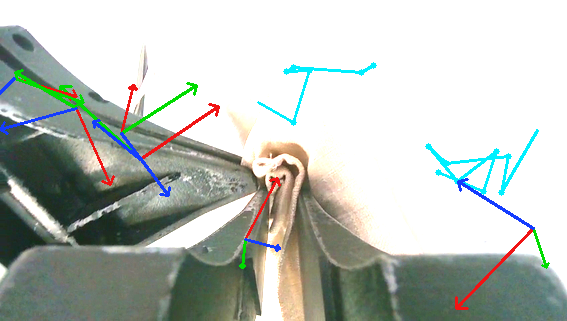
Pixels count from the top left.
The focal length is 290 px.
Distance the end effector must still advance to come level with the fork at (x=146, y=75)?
Approximately 16.9 cm
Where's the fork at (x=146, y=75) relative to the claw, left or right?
Left
